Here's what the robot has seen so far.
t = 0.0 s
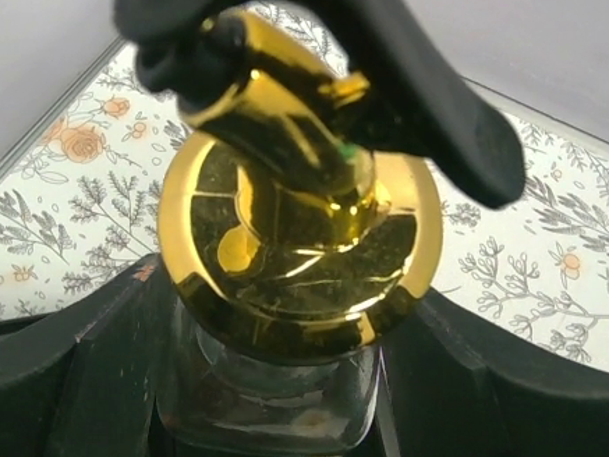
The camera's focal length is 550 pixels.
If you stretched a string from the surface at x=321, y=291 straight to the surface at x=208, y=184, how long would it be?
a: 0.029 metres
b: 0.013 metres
a
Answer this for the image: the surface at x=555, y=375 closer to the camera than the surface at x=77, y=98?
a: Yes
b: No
a
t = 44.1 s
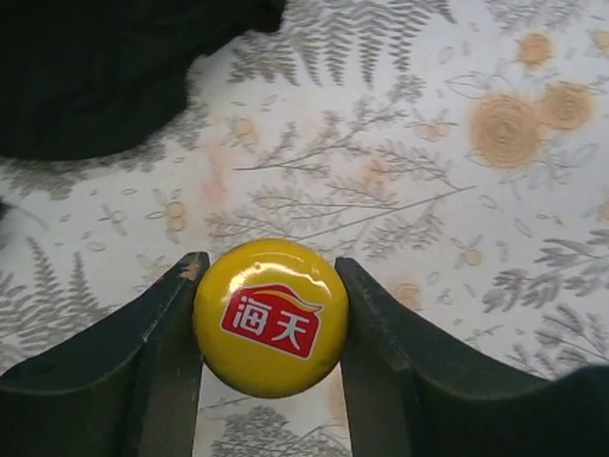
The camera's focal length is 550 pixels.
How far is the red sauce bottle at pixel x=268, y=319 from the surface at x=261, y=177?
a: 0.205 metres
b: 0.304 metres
a
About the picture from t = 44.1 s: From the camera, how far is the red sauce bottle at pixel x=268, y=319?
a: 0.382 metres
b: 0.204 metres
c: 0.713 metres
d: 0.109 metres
d
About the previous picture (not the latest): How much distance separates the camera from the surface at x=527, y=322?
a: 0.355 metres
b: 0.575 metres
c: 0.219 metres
a
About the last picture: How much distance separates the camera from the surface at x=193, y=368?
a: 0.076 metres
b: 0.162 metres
a
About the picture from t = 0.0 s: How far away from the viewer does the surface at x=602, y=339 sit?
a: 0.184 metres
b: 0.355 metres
b
